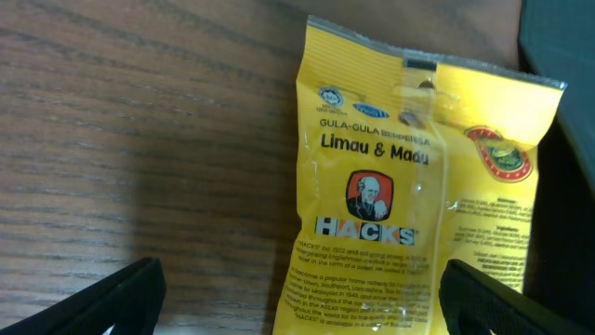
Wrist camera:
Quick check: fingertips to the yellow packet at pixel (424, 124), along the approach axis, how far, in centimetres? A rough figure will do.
4 centimeters.
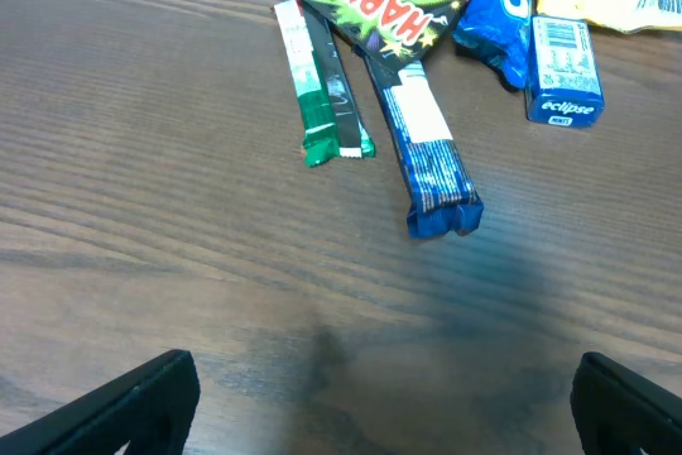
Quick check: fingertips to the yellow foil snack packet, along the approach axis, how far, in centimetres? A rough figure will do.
24 centimeters.
